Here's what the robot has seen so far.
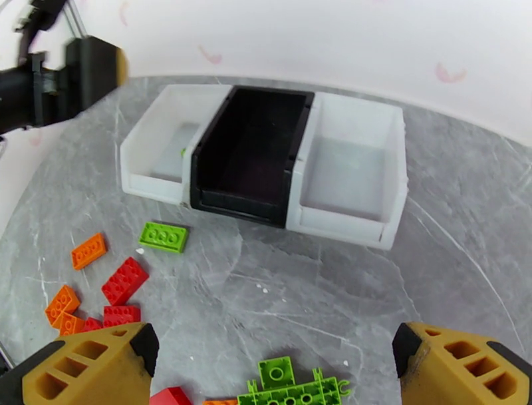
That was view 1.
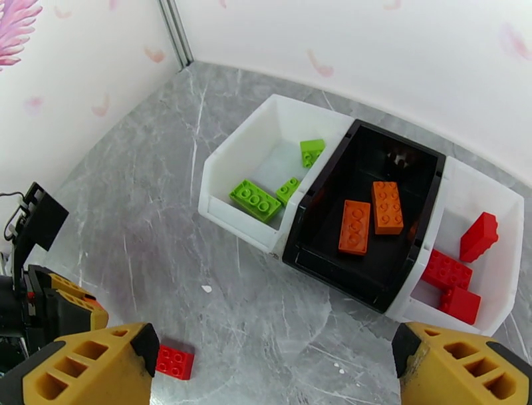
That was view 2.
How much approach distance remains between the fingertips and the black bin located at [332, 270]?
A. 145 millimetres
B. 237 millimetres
A
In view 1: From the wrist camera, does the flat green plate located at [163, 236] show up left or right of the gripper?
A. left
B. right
A
